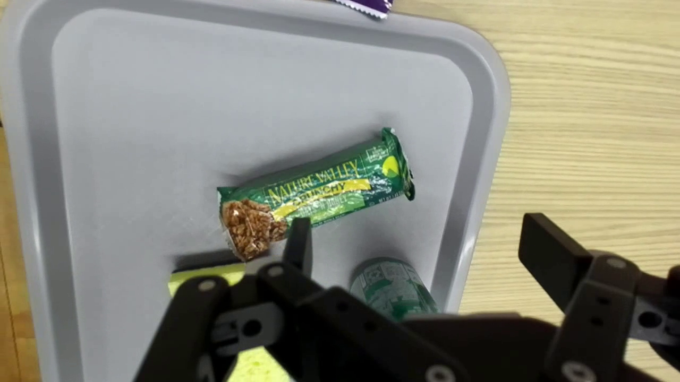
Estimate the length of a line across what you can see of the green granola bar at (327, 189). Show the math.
Real span ≈ 12.7 cm
Edges: (224, 227), (407, 161)
Span in pixels = √((407 − 224)² + (227 − 161)²) = 195 px
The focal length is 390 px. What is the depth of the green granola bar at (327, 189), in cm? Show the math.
Distance from the camera = focal length × real span ÷ span in pixels = 390 × 12.7 ÷ 195 = 25.4 cm
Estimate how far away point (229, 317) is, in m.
0.101
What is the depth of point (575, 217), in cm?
31.7
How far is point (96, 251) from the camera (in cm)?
26.8
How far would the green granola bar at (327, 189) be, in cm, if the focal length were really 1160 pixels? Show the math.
Distance from the camera = focal length × real span ÷ span in pixels = 1160 × 12.7 ÷ 195 = 75.5 cm
